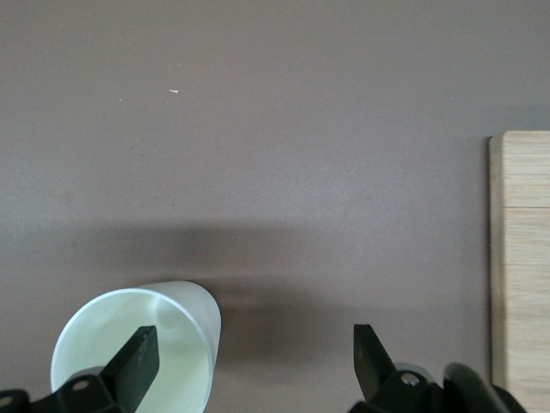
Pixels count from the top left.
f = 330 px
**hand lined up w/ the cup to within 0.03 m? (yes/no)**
No.

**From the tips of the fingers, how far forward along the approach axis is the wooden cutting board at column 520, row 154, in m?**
0.068 m.

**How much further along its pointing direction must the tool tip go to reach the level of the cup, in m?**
0.042 m.

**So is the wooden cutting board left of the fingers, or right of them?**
Right.

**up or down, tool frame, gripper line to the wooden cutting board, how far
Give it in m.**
0.088 m up.

